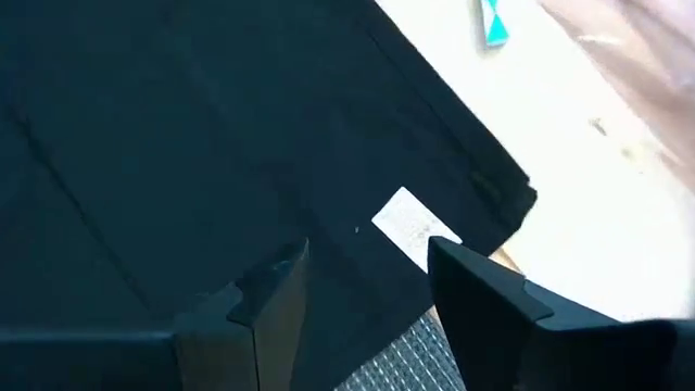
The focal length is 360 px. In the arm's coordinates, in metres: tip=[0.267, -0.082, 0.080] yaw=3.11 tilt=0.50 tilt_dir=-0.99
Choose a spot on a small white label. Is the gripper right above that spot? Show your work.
Small white label: at (412, 224)
Going straight down, the gripper lands at: (413, 237)
Error right in the picture: about 0.000 m
Error up in the picture: about 0.007 m
Picture right, in the arm's axes = (cos(yaw), sin(yaw)) = (cos(3.11), sin(3.11)) = (-1.000, 0.032)
Picture up, in the arm's axes = (-sin(yaw), cos(yaw)) = (-0.032, -1.000)
Move = error right * picture right + error up * picture up = 0.000 * (-1.000, 0.032) + 0.007 * (-0.032, -1.000) = (0.000, -0.007) m
Goal = tip + move = (0.267, -0.082) + (0.000, -0.007) = (0.267, -0.089) m
Length of the move = sqrt(0.000^2 + (-0.007)^2) = 0.007 m
Lined up (within 0.02 m)? 0.007 < 0.02, so yes
